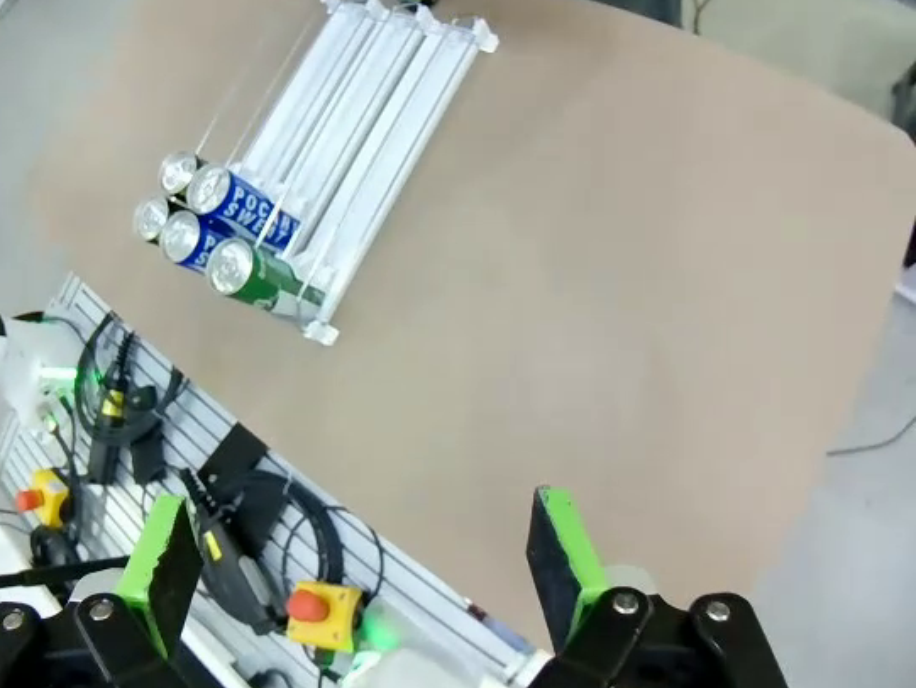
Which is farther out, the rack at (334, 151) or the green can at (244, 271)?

the rack

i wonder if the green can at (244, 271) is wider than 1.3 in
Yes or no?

yes

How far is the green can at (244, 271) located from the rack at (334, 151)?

around 0.221 m

